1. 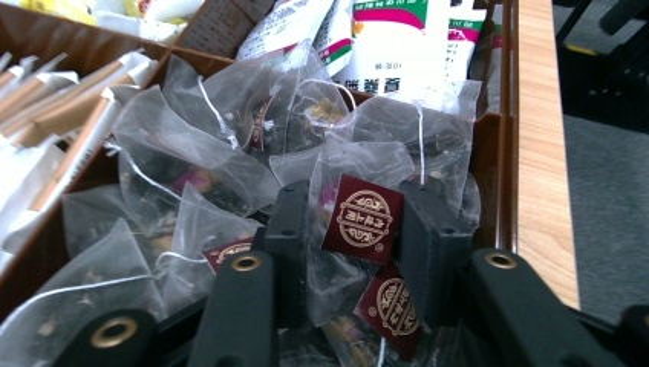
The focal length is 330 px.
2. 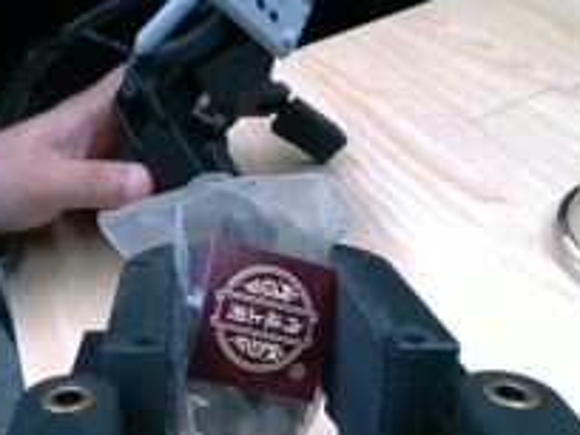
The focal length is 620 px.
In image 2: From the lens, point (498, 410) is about 7 cm away.
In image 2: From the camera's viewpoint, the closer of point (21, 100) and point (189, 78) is point (189, 78).
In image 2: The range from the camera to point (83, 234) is 35 cm.
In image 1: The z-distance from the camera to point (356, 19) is 16 cm.
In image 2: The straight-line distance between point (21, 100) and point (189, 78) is 11 cm.
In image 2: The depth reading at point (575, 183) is 34 cm.
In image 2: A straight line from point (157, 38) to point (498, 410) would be 23 cm long.
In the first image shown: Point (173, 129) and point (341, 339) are 8 cm apart.
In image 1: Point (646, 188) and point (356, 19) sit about 129 cm from each other.
